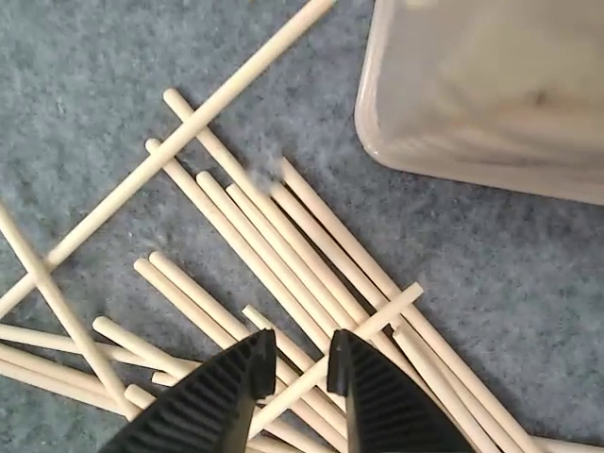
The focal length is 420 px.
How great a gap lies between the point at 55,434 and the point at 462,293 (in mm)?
174

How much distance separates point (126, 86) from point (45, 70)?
0.023 metres

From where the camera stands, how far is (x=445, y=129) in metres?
0.125

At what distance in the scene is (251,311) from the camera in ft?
0.496

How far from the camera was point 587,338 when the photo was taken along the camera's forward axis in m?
0.154

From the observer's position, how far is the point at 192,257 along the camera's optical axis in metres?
0.143

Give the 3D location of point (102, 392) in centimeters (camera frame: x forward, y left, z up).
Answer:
(16.6, 8.1, -6.4)

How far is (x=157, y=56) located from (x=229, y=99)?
0.073 ft

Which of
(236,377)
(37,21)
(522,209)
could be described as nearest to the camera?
(236,377)

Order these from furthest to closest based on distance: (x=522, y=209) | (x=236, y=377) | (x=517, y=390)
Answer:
1. (x=517, y=390)
2. (x=522, y=209)
3. (x=236, y=377)

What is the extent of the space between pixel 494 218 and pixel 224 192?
86mm

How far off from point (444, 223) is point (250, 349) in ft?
0.239

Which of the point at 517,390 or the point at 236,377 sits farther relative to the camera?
the point at 517,390

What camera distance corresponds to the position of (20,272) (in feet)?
0.476

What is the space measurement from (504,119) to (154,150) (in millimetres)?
103

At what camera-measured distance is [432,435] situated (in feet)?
0.256

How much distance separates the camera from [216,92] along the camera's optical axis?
121 millimetres

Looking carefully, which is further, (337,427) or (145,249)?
(337,427)

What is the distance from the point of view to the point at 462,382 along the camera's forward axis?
154 millimetres

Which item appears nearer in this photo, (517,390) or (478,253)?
(478,253)

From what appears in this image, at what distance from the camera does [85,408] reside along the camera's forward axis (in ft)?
0.559

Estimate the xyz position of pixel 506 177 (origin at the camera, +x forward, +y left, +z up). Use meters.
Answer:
(0.131, -0.059, 0.015)

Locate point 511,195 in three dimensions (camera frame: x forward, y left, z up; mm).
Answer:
(133, -62, 10)
